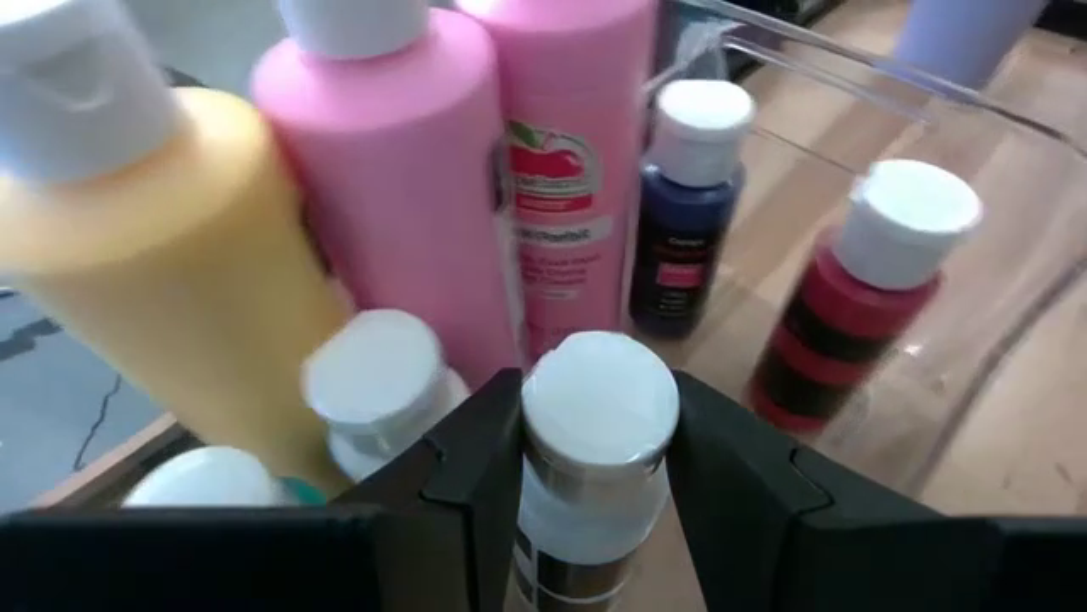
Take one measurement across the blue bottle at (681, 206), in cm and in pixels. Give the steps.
Real span ≈ 2.9 cm
Opposite edges: (642, 198), (730, 217)
Apparent span = sqrt((730 - 642)^2 + (217 - 198)^2) = 90 px
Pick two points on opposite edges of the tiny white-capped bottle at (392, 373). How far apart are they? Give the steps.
Real span ≈ 2.6 cm
Opposite edges: (330, 427), (435, 336)
Apparent span = sqrt((435 - 330)^2 + (427 - 336)^2) = 139 px
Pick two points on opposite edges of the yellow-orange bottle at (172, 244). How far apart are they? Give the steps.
Real span ≈ 4.8 cm
Opposite edges: (90, 346), (266, 128)
Apparent span = sqrt((266 - 90)^2 + (346 - 128)^2) = 280 px
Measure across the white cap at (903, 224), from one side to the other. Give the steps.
Real span ≈ 2.6 cm
Opposite edges: (857, 186), (943, 257)
Apparent span = sqrt((943 - 857)^2 + (257 - 186)^2) = 112 px
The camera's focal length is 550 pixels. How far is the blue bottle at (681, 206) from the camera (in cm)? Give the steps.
Depth = focal length * real span / apparent span = 550 * 2.9 / 90 = 17.7 cm
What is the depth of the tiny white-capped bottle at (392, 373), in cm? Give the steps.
Depth = focal length * real span / apparent span = 550 * 2.6 / 139 = 10.3 cm
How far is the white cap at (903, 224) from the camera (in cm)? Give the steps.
Depth = focal length * real span / apparent span = 550 * 2.6 / 112 = 12.8 cm
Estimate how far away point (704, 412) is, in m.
0.09
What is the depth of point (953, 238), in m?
0.13
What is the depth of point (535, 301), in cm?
18.9
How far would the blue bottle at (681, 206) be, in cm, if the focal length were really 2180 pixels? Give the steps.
Depth = focal length * real span / apparent span = 2180 * 2.9 / 90 = 70.2 cm
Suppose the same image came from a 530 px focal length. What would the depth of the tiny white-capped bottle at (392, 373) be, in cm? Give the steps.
Depth = focal length * real span / apparent span = 530 * 2.6 / 139 = 9.9 cm
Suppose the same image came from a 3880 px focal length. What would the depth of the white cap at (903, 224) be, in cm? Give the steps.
Depth = focal length * real span / apparent span = 3880 * 2.6 / 112 = 90.1 cm
